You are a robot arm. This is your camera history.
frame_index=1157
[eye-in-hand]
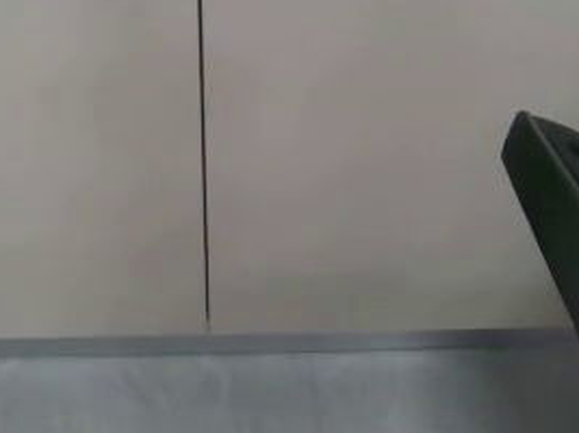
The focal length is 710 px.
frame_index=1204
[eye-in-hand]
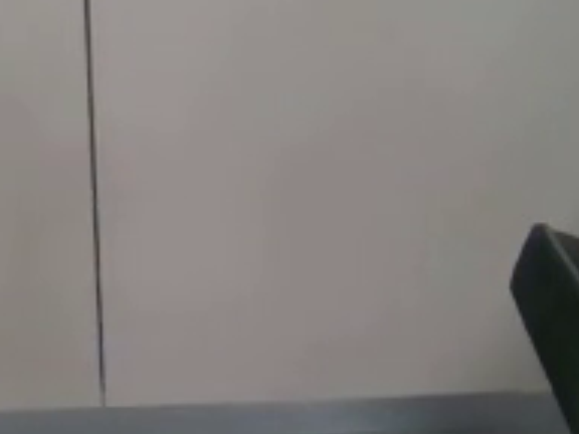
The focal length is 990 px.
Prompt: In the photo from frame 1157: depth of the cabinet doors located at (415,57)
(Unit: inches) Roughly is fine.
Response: 22

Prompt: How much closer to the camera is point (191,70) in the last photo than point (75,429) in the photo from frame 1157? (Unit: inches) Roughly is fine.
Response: 5

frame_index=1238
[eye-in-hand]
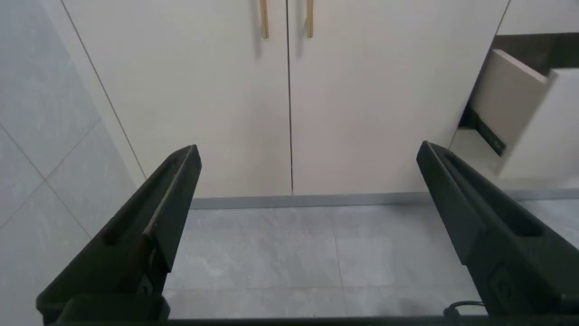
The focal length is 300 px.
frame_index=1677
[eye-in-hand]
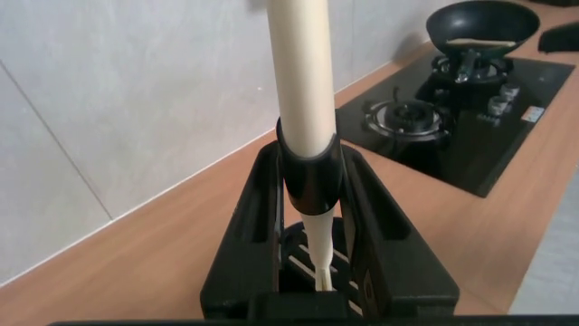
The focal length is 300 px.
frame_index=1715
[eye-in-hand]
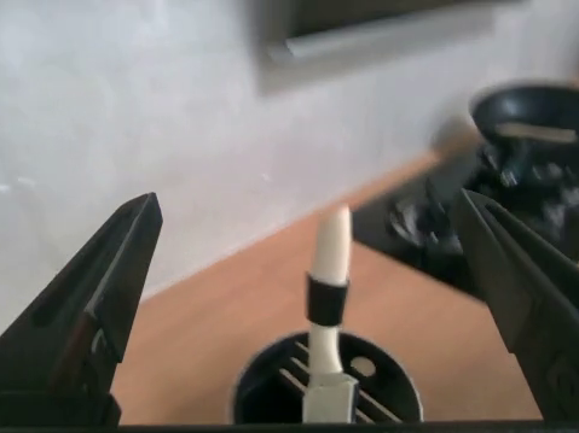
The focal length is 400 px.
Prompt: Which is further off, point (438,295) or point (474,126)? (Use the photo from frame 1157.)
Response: point (438,295)

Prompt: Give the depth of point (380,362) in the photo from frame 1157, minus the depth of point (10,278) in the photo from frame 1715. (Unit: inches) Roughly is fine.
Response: 13

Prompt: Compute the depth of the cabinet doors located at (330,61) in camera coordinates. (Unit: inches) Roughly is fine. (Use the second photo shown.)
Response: 28

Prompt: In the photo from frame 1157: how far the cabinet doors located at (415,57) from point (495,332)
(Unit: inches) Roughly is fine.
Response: 20

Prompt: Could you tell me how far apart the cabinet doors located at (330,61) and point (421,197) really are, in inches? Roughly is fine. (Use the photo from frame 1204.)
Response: 6

